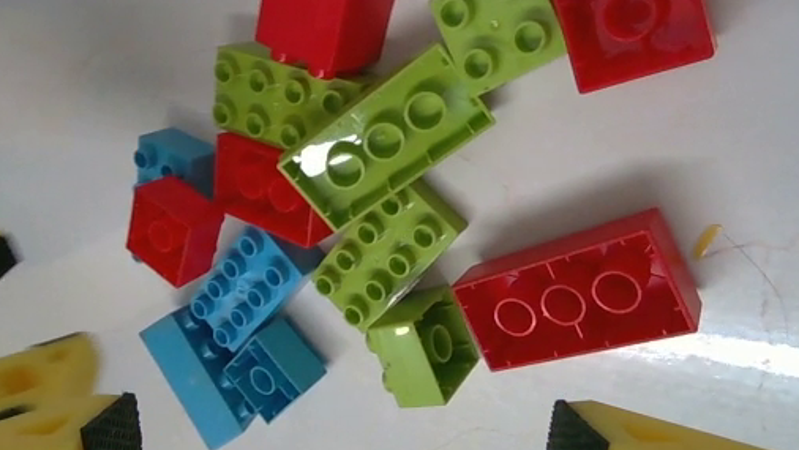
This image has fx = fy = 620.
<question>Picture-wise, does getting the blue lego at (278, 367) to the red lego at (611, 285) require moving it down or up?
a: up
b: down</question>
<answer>a: up</answer>
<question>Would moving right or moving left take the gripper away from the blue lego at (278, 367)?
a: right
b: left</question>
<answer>a: right</answer>
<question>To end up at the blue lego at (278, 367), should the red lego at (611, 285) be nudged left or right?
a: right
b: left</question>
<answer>b: left</answer>
